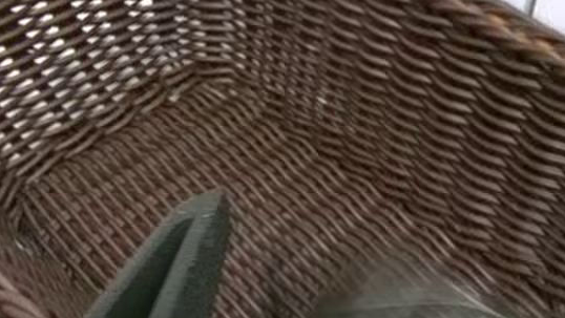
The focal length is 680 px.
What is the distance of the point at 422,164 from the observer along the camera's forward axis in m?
0.29

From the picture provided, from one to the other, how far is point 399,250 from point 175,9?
15.7cm

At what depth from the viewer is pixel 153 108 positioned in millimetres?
351

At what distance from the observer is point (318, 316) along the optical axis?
262mm

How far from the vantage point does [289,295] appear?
0.886ft

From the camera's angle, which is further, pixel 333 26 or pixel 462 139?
pixel 333 26

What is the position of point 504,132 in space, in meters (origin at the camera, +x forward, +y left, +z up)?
(0.254, -0.085, 0.010)

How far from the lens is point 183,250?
111 mm

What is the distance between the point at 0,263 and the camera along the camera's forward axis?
0.19 meters

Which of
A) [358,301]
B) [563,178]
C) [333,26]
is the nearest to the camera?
[563,178]

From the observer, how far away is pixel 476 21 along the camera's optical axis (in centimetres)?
24.7

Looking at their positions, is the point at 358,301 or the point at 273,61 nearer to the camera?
the point at 358,301

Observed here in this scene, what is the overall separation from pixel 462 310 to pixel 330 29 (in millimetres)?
133

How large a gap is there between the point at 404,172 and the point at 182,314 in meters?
0.21

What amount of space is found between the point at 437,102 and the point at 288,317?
0.341 ft

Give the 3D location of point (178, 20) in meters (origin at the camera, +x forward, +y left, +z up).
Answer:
(0.346, 0.048, 0.065)

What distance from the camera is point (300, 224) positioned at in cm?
29.8

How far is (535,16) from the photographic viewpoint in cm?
25.1

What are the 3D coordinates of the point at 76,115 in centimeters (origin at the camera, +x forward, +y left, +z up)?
(32.8, 9.1, 1.8)

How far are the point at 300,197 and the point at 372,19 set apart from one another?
84 millimetres

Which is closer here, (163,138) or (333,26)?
(333,26)

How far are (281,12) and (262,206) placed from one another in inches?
3.54

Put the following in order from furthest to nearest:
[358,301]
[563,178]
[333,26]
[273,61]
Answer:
[273,61]
[333,26]
[358,301]
[563,178]
